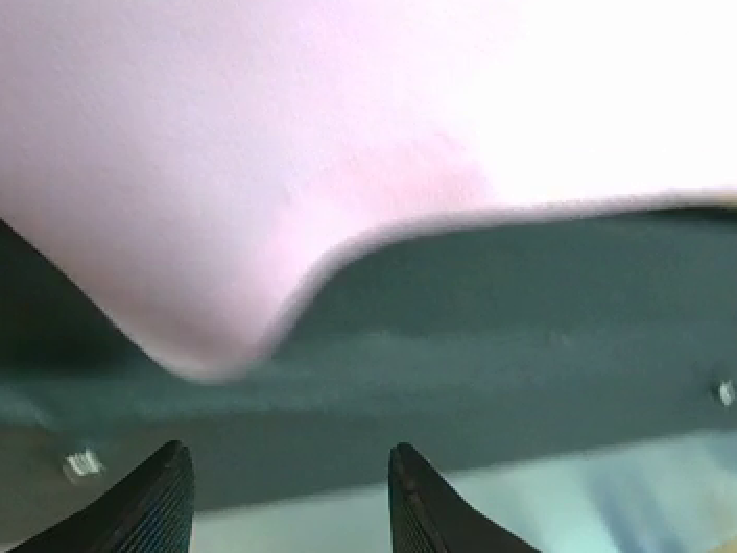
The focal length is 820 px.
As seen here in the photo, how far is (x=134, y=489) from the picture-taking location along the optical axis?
0.115 metres

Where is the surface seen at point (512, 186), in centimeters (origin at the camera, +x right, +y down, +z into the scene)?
(2.3, -1.4, 13.5)

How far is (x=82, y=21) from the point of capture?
0.086 metres

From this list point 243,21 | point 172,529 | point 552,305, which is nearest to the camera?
point 243,21

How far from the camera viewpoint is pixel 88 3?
0.085m

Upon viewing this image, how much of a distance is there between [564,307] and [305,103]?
0.381 feet

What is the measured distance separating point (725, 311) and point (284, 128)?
18.8cm

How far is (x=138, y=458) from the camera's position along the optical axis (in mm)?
182

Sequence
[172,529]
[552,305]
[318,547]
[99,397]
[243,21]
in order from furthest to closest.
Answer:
[318,547] > [552,305] > [99,397] > [172,529] > [243,21]

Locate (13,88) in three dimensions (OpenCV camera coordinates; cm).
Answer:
(-3.8, -2.0, 8.8)

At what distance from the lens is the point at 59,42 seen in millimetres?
87

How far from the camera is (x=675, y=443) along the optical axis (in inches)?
14.72

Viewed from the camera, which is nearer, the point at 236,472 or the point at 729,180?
the point at 729,180

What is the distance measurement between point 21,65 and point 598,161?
0.282 feet

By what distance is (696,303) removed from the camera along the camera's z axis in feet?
0.778

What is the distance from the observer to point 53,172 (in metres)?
0.099

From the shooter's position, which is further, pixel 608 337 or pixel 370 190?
pixel 608 337

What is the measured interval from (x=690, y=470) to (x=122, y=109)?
0.417 m

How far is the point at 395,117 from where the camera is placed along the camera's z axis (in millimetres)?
117

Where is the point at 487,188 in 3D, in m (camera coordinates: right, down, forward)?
(0.019, -0.014, 0.135)

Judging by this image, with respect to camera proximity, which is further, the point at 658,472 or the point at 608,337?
the point at 658,472

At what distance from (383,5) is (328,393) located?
0.110 meters

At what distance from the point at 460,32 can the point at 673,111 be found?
0.131 ft
